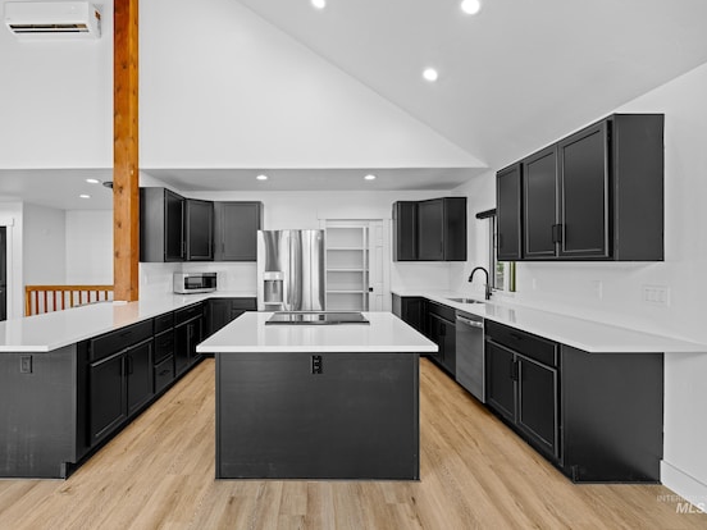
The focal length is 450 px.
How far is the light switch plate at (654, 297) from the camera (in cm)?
262.1
